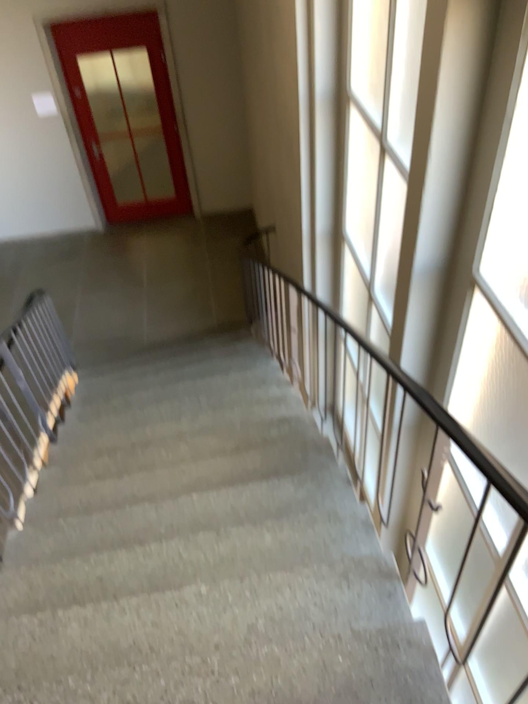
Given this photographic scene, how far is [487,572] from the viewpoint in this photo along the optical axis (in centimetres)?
222

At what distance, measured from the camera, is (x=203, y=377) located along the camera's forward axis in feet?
15.2

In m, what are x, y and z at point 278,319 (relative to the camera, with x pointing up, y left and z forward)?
(0.18, -0.11, 4.25)

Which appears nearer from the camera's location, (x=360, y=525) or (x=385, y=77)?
(x=360, y=525)

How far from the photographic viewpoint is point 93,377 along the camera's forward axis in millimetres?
4945

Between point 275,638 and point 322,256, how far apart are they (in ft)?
8.32

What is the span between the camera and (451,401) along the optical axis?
2.49 m

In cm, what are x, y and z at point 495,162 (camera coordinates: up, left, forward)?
(52, -67, 169)

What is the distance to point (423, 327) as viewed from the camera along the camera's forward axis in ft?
7.70

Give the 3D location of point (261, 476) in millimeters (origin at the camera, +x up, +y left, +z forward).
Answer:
(-668, 8, 3000)

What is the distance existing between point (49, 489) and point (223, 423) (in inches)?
43.0

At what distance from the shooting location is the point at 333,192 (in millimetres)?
3559

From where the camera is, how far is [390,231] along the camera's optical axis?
8.17 feet

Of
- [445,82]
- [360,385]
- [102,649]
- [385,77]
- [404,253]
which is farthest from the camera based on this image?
[385,77]

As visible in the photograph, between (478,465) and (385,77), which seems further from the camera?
(385,77)

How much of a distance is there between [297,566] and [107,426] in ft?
6.64

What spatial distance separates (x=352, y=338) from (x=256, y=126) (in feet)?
10.4

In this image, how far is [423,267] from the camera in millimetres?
2143

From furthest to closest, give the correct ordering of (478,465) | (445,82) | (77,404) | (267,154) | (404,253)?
(267,154), (77,404), (404,253), (445,82), (478,465)

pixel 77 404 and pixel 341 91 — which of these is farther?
pixel 77 404

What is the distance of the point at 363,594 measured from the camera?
2.07 metres

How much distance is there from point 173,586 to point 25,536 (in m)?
0.89

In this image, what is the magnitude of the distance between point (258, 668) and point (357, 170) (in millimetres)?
2670
